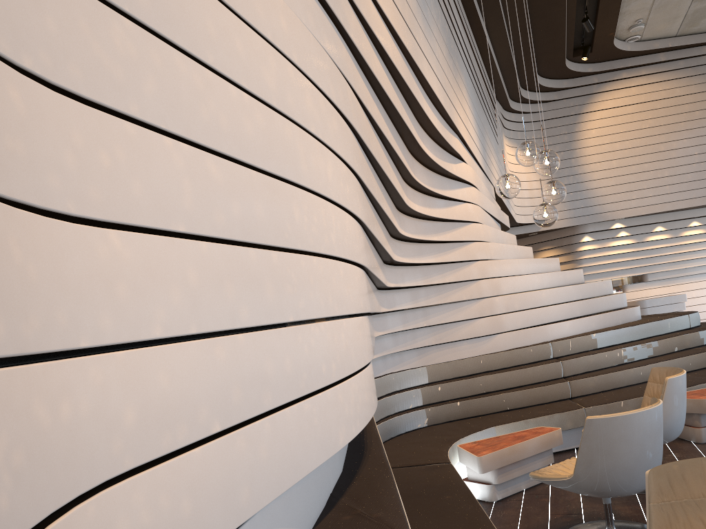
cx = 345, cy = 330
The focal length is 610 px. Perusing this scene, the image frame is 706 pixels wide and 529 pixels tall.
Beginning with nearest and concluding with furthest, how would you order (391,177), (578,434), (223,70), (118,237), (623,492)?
(118,237) < (223,70) < (623,492) < (391,177) < (578,434)

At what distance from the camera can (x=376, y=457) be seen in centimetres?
225

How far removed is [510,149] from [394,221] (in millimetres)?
9846

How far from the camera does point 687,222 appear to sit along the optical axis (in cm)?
1360

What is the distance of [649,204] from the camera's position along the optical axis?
42.3 ft

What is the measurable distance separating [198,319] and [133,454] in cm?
28

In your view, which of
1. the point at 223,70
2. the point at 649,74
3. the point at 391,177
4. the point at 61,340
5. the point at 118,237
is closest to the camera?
the point at 61,340

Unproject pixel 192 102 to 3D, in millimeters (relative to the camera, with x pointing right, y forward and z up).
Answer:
(-292, 1153, 433)

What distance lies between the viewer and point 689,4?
11.0 metres

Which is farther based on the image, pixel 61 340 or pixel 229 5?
pixel 229 5

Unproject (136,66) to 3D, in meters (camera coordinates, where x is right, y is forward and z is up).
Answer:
(-0.35, 1.00, 0.44)

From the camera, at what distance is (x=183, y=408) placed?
3.27 ft

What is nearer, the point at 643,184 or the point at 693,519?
the point at 693,519

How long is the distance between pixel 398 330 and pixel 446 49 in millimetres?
2393

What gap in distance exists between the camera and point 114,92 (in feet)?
3.09

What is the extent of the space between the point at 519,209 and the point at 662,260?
154 inches

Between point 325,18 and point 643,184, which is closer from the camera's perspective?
point 325,18

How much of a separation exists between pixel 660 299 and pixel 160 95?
13888 millimetres

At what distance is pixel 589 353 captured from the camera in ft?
20.0

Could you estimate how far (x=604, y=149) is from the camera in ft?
42.5

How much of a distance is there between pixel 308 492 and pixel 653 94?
14075 mm

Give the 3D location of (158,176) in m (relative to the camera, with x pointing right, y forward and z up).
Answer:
(-0.31, 1.02, 0.26)

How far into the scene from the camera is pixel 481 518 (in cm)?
298
